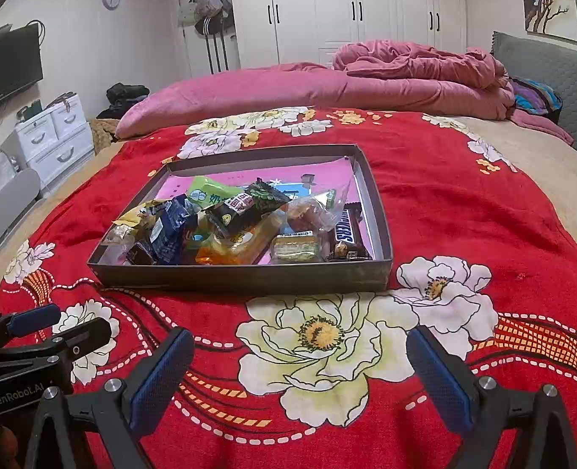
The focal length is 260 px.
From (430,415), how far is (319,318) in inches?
4.16

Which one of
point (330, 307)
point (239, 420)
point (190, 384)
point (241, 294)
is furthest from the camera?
point (241, 294)

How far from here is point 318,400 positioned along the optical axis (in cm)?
13.3

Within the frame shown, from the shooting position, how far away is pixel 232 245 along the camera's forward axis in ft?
0.72

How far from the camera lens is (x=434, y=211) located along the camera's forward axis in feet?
0.85

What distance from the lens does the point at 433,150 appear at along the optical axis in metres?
0.36

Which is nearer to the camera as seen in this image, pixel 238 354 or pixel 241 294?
pixel 238 354

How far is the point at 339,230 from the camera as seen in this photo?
0.22m

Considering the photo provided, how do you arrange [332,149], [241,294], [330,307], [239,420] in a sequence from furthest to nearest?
[332,149], [241,294], [330,307], [239,420]

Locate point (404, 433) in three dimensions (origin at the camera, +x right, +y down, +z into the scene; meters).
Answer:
(0.066, 0.113, 0.105)

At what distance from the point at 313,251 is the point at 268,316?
6.2 centimetres

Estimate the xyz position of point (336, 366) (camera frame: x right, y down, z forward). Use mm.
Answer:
(30, 84, 149)

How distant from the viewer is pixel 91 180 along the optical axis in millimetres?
476

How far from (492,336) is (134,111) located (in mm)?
1089

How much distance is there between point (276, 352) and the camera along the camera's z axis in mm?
166

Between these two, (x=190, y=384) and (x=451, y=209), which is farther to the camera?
(x=451, y=209)

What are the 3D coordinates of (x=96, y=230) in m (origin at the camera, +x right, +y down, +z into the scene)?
(-0.303, -0.013, 0.329)

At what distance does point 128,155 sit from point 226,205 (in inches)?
19.24

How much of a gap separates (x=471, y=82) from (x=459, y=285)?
935mm

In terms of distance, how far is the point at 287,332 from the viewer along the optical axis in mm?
178

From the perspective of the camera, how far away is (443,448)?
0.09m

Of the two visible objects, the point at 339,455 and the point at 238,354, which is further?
the point at 238,354

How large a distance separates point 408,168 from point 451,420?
326mm
